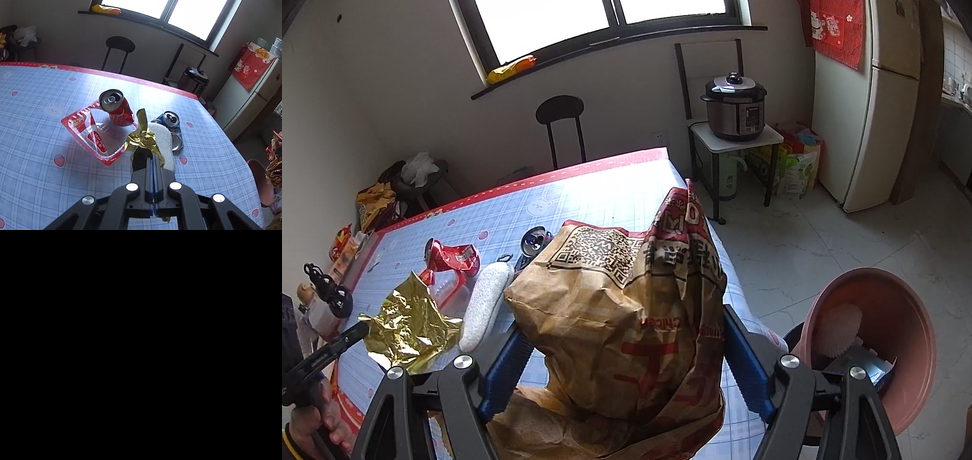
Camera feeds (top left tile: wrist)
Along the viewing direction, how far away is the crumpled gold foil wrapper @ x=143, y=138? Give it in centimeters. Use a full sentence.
In camera coordinates, the crumpled gold foil wrapper @ x=143, y=138 has a depth of 14.1 cm.
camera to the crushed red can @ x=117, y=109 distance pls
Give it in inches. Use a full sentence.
The crushed red can @ x=117, y=109 appears at a camera distance of 10.9 in.
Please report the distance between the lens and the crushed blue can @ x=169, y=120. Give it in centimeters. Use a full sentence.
From where the picture was taken, the crushed blue can @ x=169, y=120 is about 39.7 cm away.
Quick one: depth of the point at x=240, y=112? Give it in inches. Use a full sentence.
Measured from the camera, the point at x=240, y=112 is 52.2 in away.
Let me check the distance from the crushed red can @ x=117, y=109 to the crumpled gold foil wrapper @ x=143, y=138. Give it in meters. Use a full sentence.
Measured in 3D, the distance from the crushed red can @ x=117, y=109 to the crumpled gold foil wrapper @ x=143, y=138 is 0.148 m.
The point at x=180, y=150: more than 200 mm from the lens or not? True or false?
true
